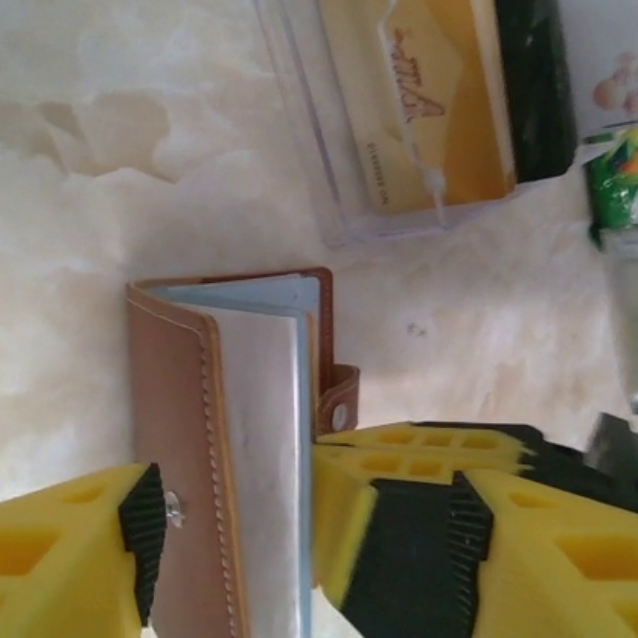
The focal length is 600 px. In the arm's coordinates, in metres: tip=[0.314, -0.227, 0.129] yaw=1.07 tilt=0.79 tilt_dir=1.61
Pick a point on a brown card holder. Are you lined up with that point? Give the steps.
Brown card holder: pixel (175, 341)
Spot straight below the gripper: (60, 366)
Error right in the image ≈ 0.017 m
Error up in the image ≈ 0.012 m
Image right, in the arm's axes = (cos(yaw), sin(yaw)) = (cos(1.07), sin(1.07)) = (0.480, 0.877)
Image up, in the arm's axes = (-sin(yaw), cos(yaw)) = (-0.877, 0.480)
Move = error right × image right + error up × image up = 0.017 × (0.480, 0.877) + 0.012 × (-0.877, 0.480) = (-0.002, 0.021) m
Target = tip + move = (0.314, -0.227) + (-0.002, 0.021) = (0.312, -0.206) m
Length of the move = √((-0.002)² + 0.021²) = 0.021 m
Lined up (within 0.02 m)? 0.021 ≥ 0.02, so no
